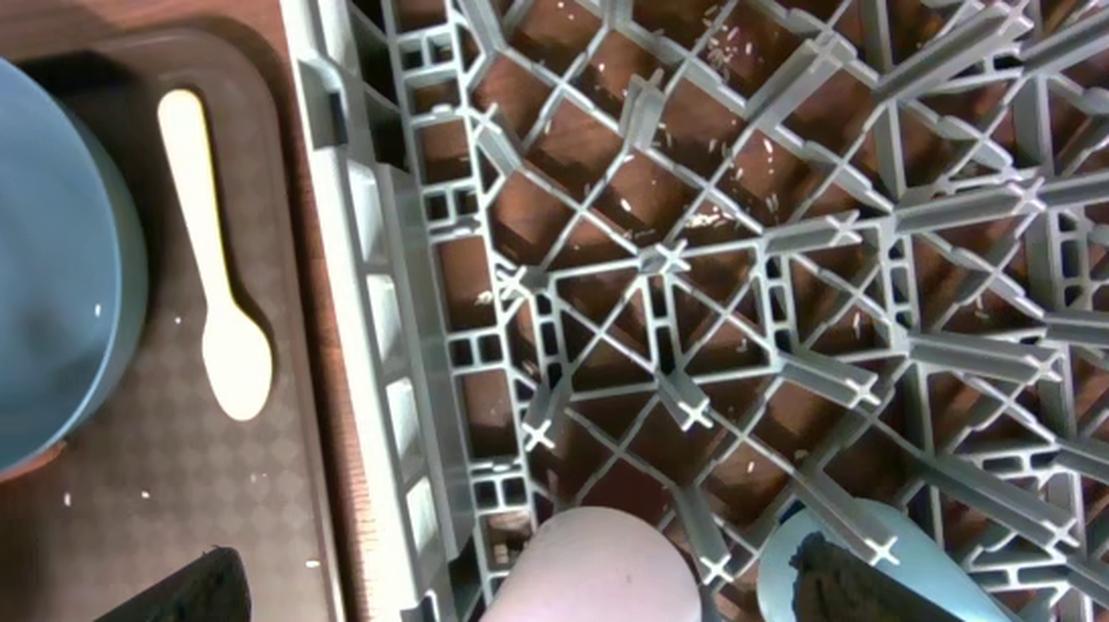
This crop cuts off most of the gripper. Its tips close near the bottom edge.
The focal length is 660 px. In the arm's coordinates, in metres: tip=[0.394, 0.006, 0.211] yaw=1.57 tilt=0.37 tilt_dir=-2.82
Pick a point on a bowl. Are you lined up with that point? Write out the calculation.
Bowl: pixel (9, 284)
Spot straight below the gripper: (565, 406)
Offset right in the image ≈ -0.290 m
Offset up in the image ≈ 0.054 m
Image right, in the arm's axes = (cos(yaw), sin(yaw)) = (cos(1.57), sin(1.57)) = (0.001, 1.000)
Image up, in the arm's axes = (-sin(yaw), cos(yaw)) = (-1.000, 0.001)
Move = offset right × image right + offset up × image up = -0.290 × (0.001, 1.000) + 0.054 × (-1.000, 0.001) = (-0.054, -0.290) m
Goal = tip + move = (0.394, 0.006) + (-0.054, -0.290) = (0.340, -0.284) m
Length of the move = √((-0.054)² + (-0.290)²) = 0.295 m
Lined up (within 0.02 m)? 0.295 ≥ 0.02, so no
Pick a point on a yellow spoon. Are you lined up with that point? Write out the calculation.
Yellow spoon: pixel (238, 351)
Spot straight below the gripper: (565, 406)
Offset right in the image ≈ -0.161 m
Offset up in the image ≈ 0.021 m
Image right, in the arm's axes = (cos(yaw), sin(yaw)) = (cos(1.57), sin(1.57)) = (0.001, 1.000)
Image up, in the arm's axes = (-sin(yaw), cos(yaw)) = (-1.000, 0.001)
Move = offset right × image right + offset up × image up = -0.161 × (0.001, 1.000) + 0.021 × (-1.000, 0.001) = (-0.021, -0.161) m
Goal = tip + move = (0.394, 0.006) + (-0.021, -0.161) = (0.373, -0.155) m
Length of the move = √((-0.021)² + (-0.161)²) = 0.162 m
Lined up (within 0.02 m)? 0.162 ≥ 0.02, so no
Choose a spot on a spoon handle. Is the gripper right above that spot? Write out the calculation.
Spoon handle: pixel (183, 128)
Spot straight below the gripper: (565, 406)
Offset right in the image ≈ -0.185 m
Offset up in the image ≈ 0.128 m
Image right, in the arm's axes = (cos(yaw), sin(yaw)) = (cos(1.57), sin(1.57)) = (0.001, 1.000)
Image up, in the arm's axes = (-sin(yaw), cos(yaw)) = (-1.000, 0.001)
Move = offset right × image right + offset up × image up = -0.185 × (0.001, 1.000) + 0.128 × (-1.000, 0.001) = (-0.128, -0.185) m
Goal = tip + move = (0.394, 0.006) + (-0.128, -0.185) = (0.266, -0.179) m
Length of the move = √((-0.128)² + (-0.185)²) = 0.225 m
Lined up (within 0.02 m)? 0.225 ≥ 0.02, so no
